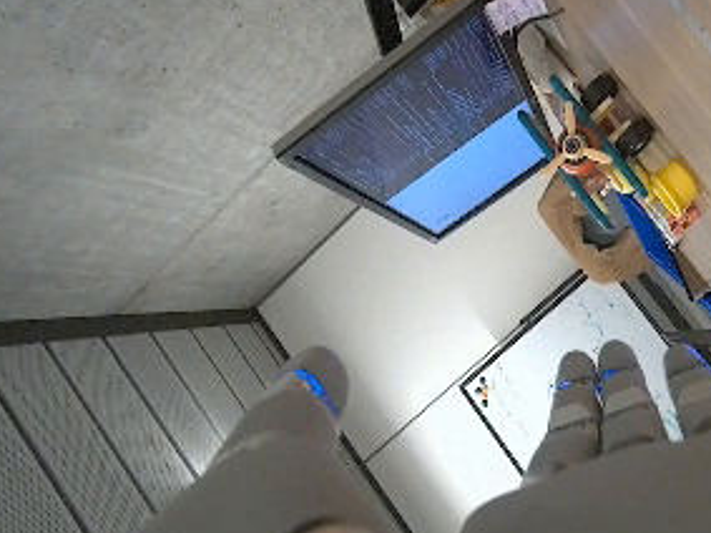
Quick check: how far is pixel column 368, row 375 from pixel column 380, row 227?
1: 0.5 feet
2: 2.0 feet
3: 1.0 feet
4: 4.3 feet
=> 2
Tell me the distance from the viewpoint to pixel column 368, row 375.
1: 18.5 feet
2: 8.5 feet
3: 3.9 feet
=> 2
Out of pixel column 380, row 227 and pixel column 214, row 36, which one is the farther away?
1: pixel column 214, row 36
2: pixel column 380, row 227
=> 2
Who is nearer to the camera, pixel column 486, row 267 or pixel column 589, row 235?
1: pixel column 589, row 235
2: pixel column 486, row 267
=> 1
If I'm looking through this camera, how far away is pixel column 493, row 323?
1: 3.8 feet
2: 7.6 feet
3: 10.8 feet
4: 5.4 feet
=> 2
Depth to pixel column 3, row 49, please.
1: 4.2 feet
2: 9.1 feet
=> 1
